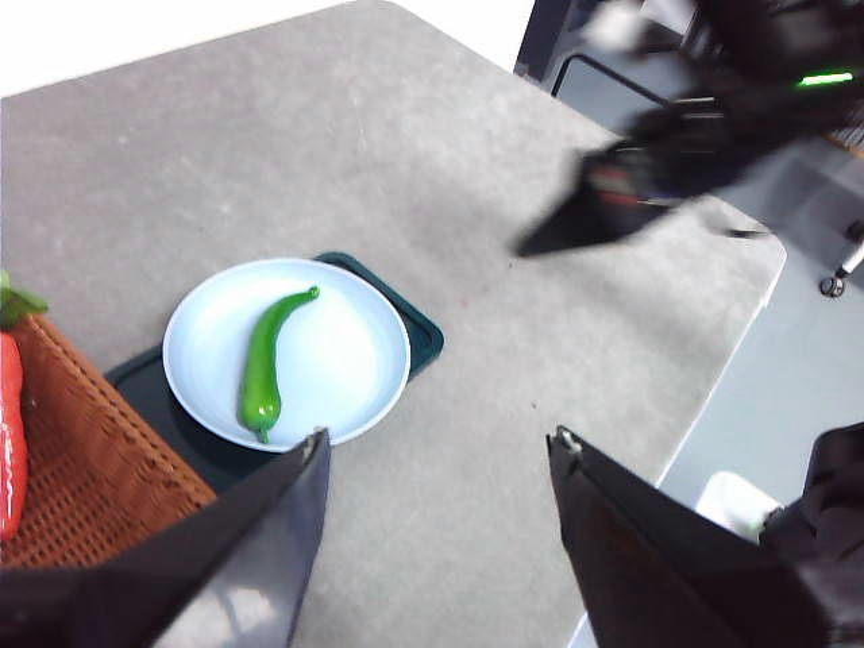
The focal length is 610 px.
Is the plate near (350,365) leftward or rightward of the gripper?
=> left
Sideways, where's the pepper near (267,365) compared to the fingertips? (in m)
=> 0.147m to the left
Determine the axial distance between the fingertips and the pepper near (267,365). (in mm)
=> 357mm
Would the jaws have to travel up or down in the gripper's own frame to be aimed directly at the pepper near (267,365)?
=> down
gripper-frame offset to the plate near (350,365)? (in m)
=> 0.084m to the left, 0.158m down, 0.396m forward
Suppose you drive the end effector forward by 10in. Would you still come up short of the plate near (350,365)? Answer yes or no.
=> yes
